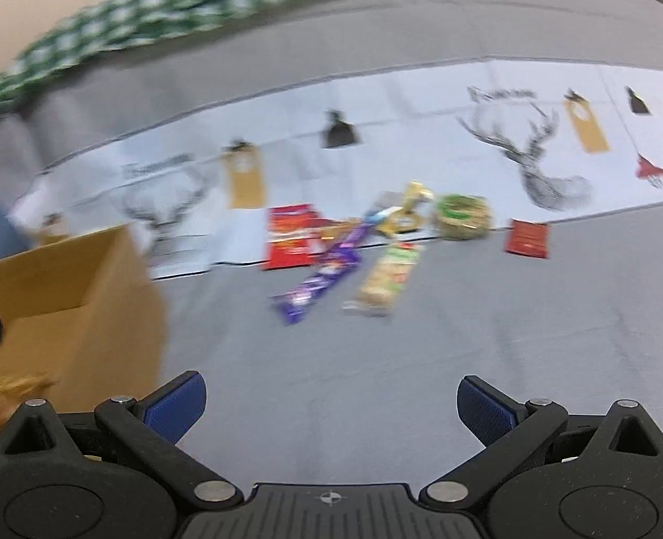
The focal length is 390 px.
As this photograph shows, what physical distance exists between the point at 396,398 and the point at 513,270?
222 millimetres

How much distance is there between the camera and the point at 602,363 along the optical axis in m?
0.305

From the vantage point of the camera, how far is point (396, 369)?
0.352m

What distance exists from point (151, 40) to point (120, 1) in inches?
5.61

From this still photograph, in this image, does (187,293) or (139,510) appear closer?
(139,510)

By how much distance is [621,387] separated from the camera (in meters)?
0.279

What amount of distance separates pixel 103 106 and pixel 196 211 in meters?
0.273

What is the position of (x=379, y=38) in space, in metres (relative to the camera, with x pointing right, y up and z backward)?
(0.080, 0.386, -0.577)

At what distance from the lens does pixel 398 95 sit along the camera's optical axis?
1.933 feet

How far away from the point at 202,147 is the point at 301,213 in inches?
8.39

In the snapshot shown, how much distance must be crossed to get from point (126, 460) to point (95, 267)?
43.1 cm

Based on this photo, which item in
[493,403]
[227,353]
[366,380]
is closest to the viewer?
[493,403]

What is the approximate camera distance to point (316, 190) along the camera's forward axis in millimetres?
599

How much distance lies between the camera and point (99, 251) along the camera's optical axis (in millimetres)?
410

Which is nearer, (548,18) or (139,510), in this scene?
(139,510)

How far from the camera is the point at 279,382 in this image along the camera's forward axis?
0.359 metres

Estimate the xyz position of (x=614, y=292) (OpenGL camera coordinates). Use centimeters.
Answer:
(32.7, -2.3, -37.1)

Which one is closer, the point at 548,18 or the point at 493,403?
the point at 493,403

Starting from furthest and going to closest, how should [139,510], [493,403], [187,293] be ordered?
[187,293]
[493,403]
[139,510]

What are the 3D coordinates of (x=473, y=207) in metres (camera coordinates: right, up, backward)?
(0.191, 0.084, -0.506)

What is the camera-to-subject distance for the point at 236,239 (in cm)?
55.9

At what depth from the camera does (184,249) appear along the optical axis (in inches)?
22.17

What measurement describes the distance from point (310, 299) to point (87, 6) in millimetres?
791
